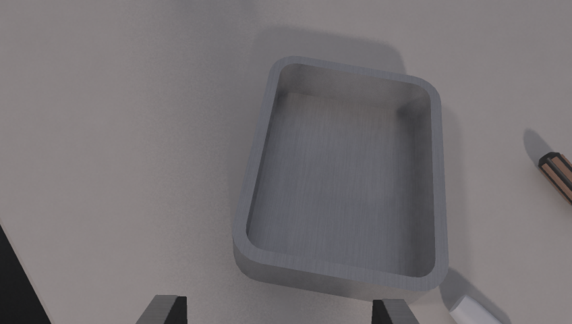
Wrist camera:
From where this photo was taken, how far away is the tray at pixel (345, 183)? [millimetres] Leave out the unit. 262
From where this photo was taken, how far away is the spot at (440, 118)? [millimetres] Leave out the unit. 258
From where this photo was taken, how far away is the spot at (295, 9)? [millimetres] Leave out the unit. 347
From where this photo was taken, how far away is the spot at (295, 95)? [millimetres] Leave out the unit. 296
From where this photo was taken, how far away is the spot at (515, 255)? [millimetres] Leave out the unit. 250
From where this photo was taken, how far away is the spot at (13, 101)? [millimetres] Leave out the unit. 277
